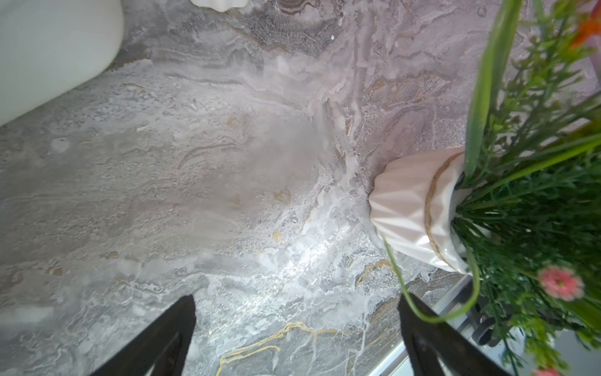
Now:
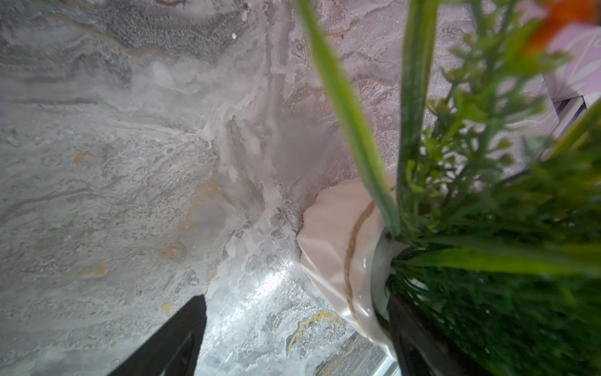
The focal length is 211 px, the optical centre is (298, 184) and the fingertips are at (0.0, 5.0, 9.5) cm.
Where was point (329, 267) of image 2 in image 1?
[408, 208]
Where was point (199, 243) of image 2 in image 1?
[299, 192]
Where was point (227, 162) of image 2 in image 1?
[321, 133]
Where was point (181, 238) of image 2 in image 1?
[288, 186]
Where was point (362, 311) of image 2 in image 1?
[440, 232]
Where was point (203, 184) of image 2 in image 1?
[305, 148]
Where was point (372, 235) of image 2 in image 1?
[451, 179]
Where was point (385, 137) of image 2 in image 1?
[442, 124]
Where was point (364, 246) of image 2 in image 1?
[444, 187]
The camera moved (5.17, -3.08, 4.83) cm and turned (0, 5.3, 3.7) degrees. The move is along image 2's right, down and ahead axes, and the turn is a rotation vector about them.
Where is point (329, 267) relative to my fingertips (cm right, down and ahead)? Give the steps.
Match in image 1: (408, 208)
Lens distortion: small
Corrected for the turn = (408, 208) rotated by (0, -5.3, -3.7) degrees = (386, 201)
Parallax in y = 201 - 267 = -66 px
Pixels from centre = 201 - 184 = 17 px
Depth = (focal length * move down - pixels from centre * move ahead) / parallax = (211 * (-3.08) - 17 * 4.83) / (-66) = (-649.88 - 82.11) / (-66) = -731.99 / (-66) = 11.1 cm
Right of the camera: about 1.7 cm
Down from the camera: about 4.1 cm
From the fingertips = (right, down, depth) - fingertips = (1.7, 4.1, 11.1) - (0.0, 5.0, 9.5) = (1.7, -0.9, 1.6) cm
If I closed now, would that point be between the fingertips? no
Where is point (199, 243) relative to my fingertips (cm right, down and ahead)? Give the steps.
Match in image 1: (299, 192)
Lens distortion: small
Corrected for the turn = (299, 192) rotated by (0, -5.3, -3.7) degrees = (280, 193)
Parallax in x = 280 - 199 = 81 px
Pixels from centre = 280 - 298 = -18 px
Depth = (focal length * move right - pixels from centre * move ahead) / parallax = (211 * 5.17 - (-18) * 4.83) / 81 = (1090.87 - (-86.94)) / 81 = 1177.81 / 81 = 14.5 cm
Right of the camera: about -6.8 cm
Down from the camera: about 3.8 cm
From the fingertips = (right, down, depth) - fingertips = (-6.8, 3.8, 14.5) - (0.0, 5.0, 9.5) = (-6.8, -1.2, 5.0) cm
If I closed now, would that point be between the fingertips? no
